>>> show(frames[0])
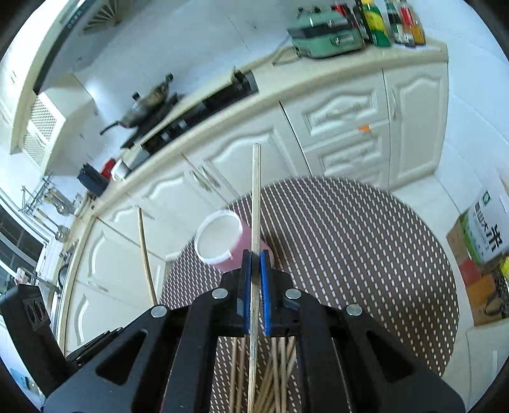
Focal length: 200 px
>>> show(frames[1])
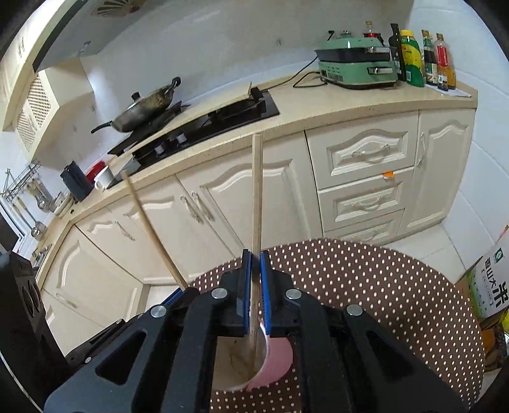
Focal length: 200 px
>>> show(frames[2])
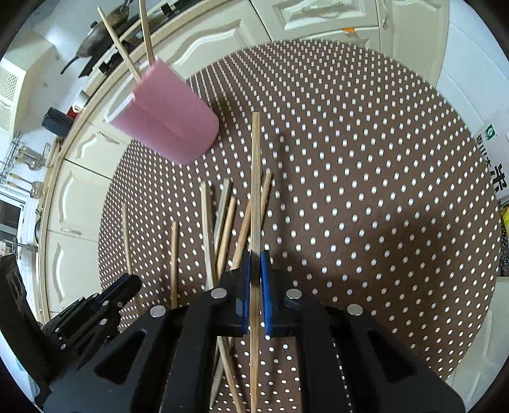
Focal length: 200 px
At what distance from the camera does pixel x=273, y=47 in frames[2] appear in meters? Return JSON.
{"value_m": 0.219}
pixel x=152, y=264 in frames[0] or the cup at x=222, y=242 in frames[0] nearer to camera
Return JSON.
{"value": "cup at x=222, y=242 in frames[0]"}
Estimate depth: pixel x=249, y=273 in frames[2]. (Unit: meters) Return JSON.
{"value_m": 0.094}
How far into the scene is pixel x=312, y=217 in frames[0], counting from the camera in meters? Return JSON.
{"value_m": 0.330}
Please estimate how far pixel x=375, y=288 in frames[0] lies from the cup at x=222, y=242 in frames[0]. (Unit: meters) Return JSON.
{"value_m": 0.224}
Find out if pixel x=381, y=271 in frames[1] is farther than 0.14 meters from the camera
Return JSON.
{"value": true}
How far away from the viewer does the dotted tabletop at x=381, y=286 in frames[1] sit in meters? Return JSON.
{"value_m": 0.199}
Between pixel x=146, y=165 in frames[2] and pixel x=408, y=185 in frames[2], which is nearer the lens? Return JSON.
{"value": "pixel x=408, y=185 in frames[2]"}
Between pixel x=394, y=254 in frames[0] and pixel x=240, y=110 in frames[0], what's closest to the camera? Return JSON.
{"value": "pixel x=394, y=254 in frames[0]"}
